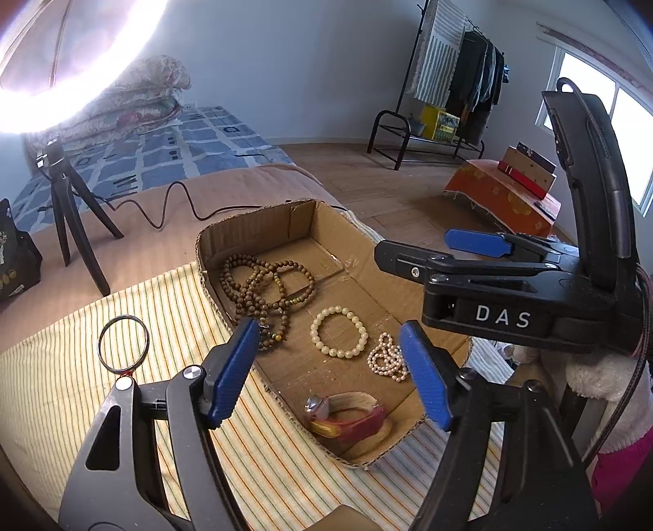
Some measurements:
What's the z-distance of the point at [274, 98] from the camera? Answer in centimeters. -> 138.5 centimeters.
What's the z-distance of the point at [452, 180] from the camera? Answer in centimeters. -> 139.2 centimeters.
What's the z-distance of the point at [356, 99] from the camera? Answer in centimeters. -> 168.5 centimeters.
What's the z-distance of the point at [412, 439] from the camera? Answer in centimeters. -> 17.9 centimeters.
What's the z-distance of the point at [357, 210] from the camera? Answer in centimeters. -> 111.5 centimeters.
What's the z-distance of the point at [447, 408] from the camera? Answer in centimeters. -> 6.0 centimeters.
